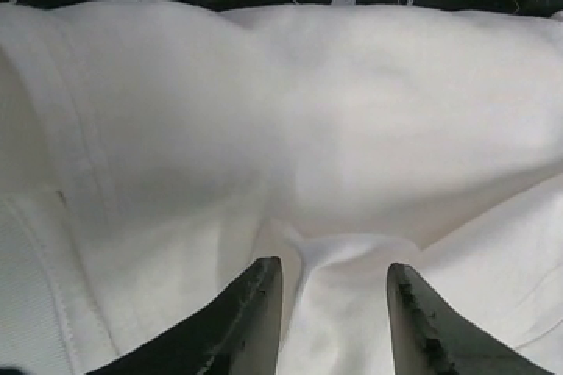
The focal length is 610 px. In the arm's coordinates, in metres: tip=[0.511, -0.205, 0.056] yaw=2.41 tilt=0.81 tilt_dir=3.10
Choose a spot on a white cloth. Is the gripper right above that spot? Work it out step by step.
White cloth: at (106, 155)
Where the gripper would land: (299, 253)
Error right in the picture ≈ -0.045 m
Error up in the picture ≈ 0.035 m
Picture right, in the arm's axes = (cos(yaw), sin(yaw)) = (cos(2.41), sin(2.41)) = (-0.744, 0.668)
Picture up, in the arm's axes = (-sin(yaw), cos(yaw)) = (-0.668, -0.744)
Move = error right × picture right + error up × picture up = -0.045 × (-0.744, 0.668) + 0.035 × (-0.668, -0.744) = (0.010, -0.056) m
New position = tip + move = (0.511, -0.205) + (0.010, -0.056) = (0.521, -0.261) m
Length of the move = √(0.010² + (-0.056)²) = 0.057 m
Lined up (within 0.02 m)? 0.057 ≥ 0.02, so no
